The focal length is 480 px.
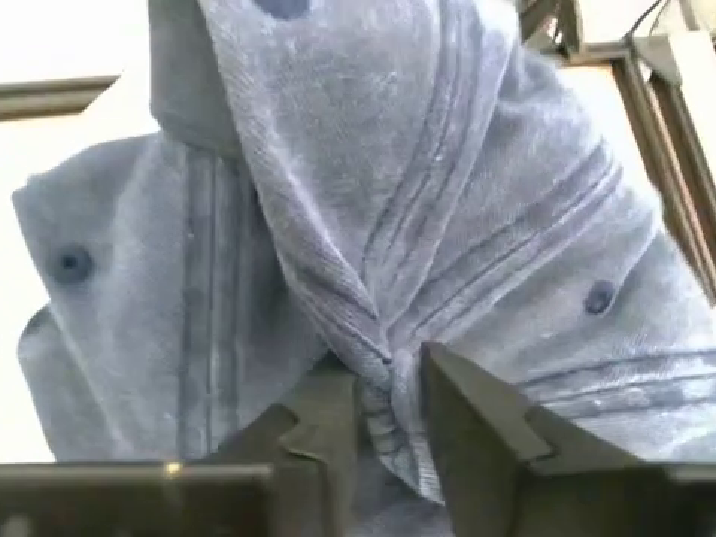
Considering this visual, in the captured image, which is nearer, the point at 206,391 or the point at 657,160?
the point at 206,391

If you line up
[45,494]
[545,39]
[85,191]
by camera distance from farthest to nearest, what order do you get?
[545,39] → [85,191] → [45,494]

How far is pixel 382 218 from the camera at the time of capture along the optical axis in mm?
112

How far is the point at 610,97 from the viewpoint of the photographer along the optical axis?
1.756ft

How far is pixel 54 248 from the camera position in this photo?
0.102 metres

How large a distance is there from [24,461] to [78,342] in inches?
9.98

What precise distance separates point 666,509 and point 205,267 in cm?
9.1

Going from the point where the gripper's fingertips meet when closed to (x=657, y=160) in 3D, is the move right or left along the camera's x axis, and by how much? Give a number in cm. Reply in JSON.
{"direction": "right", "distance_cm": 31.9}

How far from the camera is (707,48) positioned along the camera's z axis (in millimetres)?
610

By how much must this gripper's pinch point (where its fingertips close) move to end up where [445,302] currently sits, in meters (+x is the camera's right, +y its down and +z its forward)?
(0.015, -0.012, 0.012)

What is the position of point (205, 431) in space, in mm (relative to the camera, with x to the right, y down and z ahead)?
(-34, 36, 105)

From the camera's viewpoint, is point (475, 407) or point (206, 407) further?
point (206, 407)

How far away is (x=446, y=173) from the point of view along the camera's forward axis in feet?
0.385

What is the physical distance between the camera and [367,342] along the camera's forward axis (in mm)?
98

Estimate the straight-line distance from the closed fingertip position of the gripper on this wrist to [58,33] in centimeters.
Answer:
36.8

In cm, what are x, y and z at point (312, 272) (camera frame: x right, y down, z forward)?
(-0.9, 0.1, 9.7)

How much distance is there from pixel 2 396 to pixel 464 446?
323mm

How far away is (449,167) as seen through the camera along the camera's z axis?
11.8cm

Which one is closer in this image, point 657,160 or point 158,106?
point 158,106

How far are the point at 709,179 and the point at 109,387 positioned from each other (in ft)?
2.127

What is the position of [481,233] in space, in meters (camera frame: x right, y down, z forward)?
(0.032, -0.009, 0.126)

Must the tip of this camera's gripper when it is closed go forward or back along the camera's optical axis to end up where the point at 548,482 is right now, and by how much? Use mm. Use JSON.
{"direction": "back", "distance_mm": 57}

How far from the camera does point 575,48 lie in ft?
1.656

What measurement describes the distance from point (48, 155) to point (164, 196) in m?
0.282

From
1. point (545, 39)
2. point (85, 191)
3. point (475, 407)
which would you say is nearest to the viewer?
point (475, 407)

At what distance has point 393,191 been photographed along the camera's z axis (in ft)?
0.369
